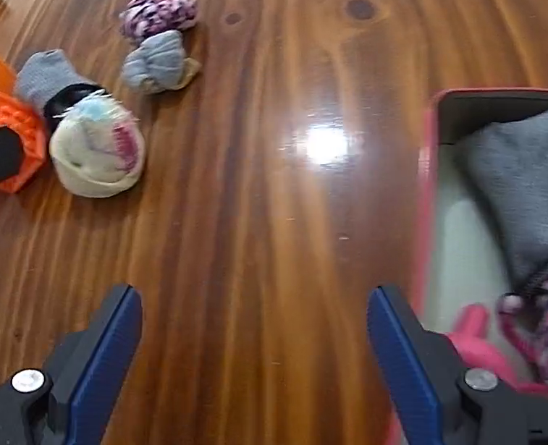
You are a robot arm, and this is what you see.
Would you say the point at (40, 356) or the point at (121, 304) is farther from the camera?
It's the point at (40, 356).

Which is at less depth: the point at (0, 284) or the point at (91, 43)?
That's the point at (0, 284).

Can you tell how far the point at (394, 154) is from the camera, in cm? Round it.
The camera is 27 cm from the point at (394, 154).

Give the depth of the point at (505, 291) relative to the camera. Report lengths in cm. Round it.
Looks like 22 cm.

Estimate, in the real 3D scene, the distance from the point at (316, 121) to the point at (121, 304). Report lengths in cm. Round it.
~22 cm

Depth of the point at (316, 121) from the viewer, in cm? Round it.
30 cm, roughly.

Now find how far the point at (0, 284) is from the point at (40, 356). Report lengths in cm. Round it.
~7 cm

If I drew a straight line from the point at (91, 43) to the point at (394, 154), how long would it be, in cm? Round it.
That's roughly 31 cm.

